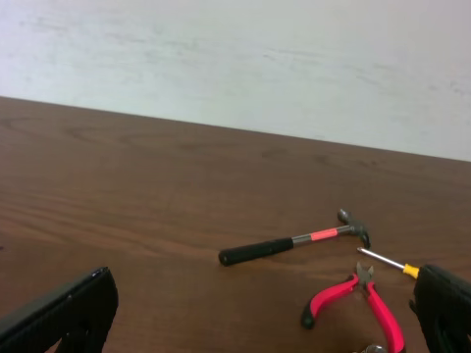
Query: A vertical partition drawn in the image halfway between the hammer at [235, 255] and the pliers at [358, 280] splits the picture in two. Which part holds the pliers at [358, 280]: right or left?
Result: Right.
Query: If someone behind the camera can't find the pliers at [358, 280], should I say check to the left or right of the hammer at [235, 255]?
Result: Right.
